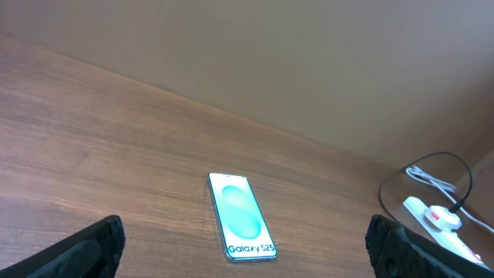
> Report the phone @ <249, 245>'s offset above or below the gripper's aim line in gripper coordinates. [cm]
It's 18.2 cm down.
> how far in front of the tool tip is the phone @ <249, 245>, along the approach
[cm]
14.9 cm in the pointing direction.
